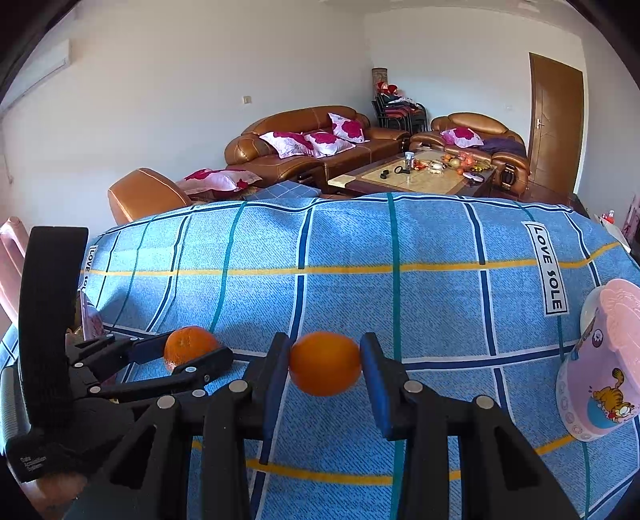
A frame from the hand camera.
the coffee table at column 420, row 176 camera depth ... 1308 millimetres
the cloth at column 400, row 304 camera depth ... 185 millimetres
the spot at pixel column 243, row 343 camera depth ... 185 millimetres
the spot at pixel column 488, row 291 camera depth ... 167 millimetres
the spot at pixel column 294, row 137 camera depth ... 1950 millimetres
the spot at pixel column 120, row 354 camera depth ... 127 millimetres
